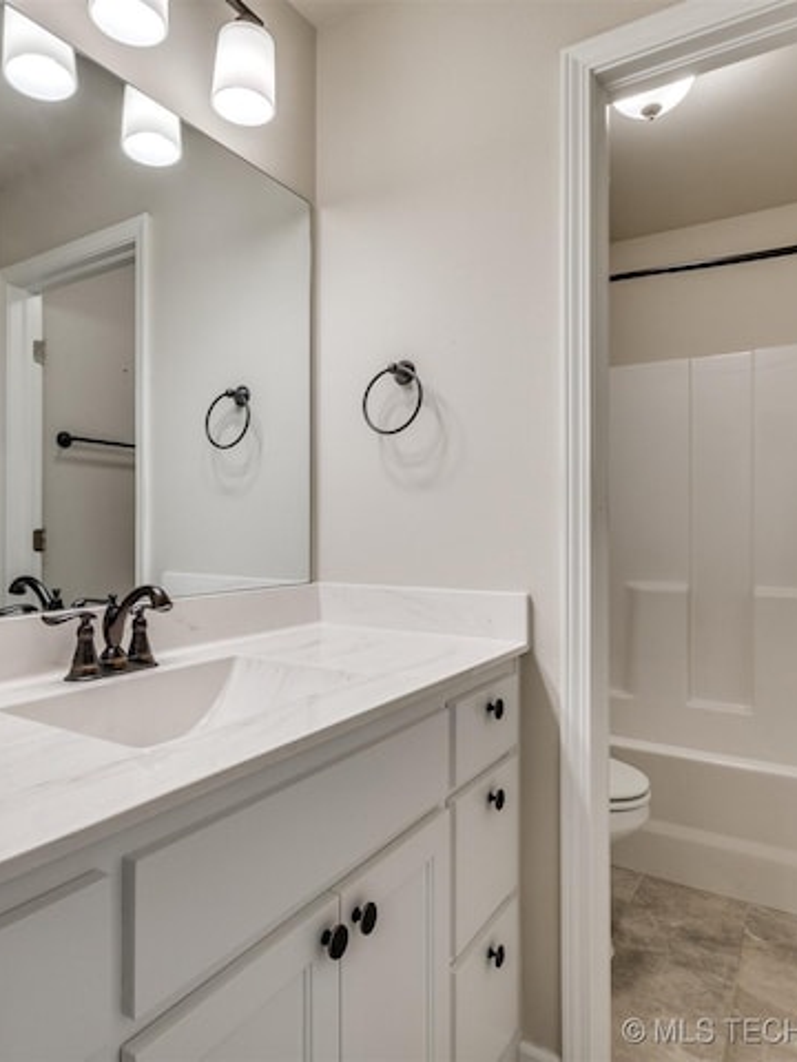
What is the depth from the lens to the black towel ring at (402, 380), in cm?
151.9
